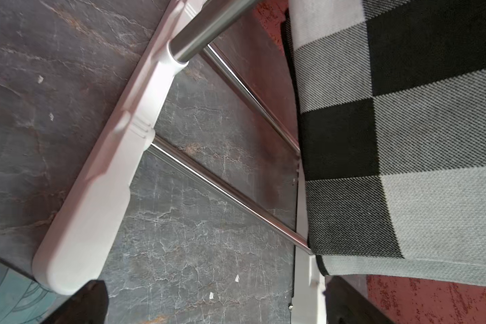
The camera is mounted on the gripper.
The fingertips would come level with the plaid after a forward move of 0.174 meters.
In this image, the plaid sits on the gripper's right.
Aligning the fingers with the plaid, as seen in the wrist camera, takes a vertical move of 0.087 meters up.
